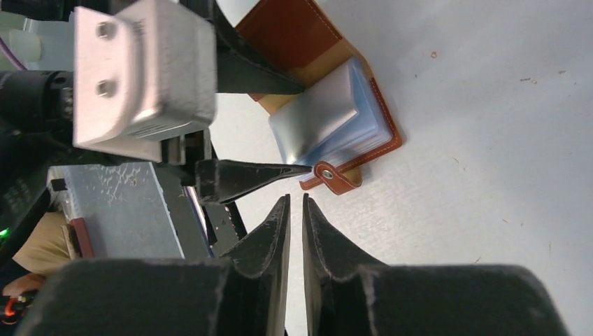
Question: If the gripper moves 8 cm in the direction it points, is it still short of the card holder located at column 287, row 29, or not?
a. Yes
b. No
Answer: a

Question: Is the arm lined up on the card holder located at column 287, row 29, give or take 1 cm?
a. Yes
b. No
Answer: b

